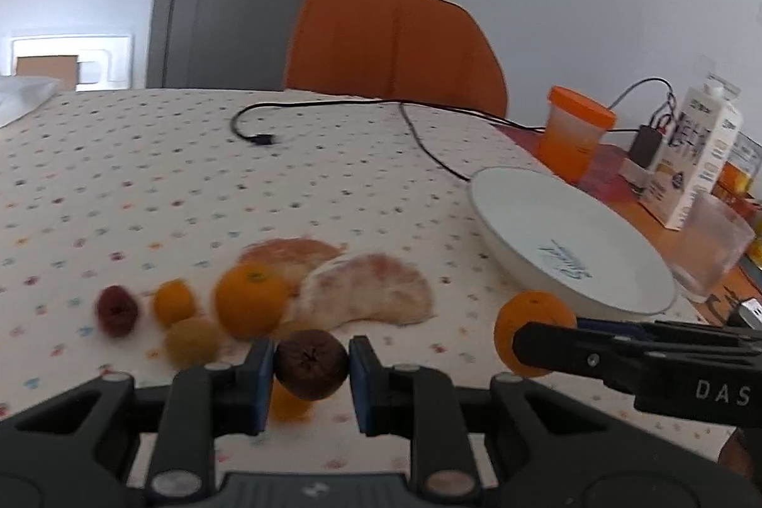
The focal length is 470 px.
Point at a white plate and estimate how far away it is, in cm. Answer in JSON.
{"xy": [559, 240], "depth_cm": 39.9}
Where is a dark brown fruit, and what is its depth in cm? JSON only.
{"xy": [311, 359], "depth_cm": 13.5}
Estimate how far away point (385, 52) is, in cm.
84.1
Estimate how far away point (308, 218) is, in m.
0.350
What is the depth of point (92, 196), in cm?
31.7
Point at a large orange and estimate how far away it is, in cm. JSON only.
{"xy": [251, 294], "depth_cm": 22.8}
